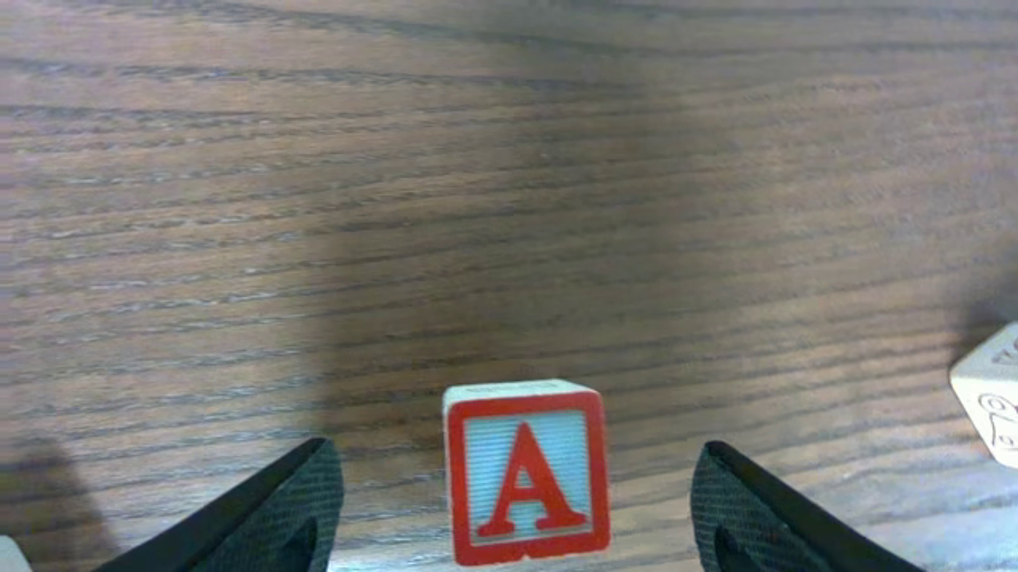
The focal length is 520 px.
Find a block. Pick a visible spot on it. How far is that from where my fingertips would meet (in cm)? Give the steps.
Where the fingertips would meet: pixel (507, 469), depth ≈ 9.5 cm
Block: pixel (525, 426), depth ≈ 9.1 cm
Ahead = object depth - fingertip depth = 9.1 - 9.5 = -0.4 cm
Right of the fingertips ≈ 0.3 cm
Down from the fingertips ≈ -0.9 cm
Distance = √(ahead² + right² + down²) = √((-0.4)² + 0.3² + (-0.9)²) = 1.0 cm
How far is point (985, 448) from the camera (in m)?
0.143
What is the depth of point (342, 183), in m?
0.125
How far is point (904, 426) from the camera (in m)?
0.140
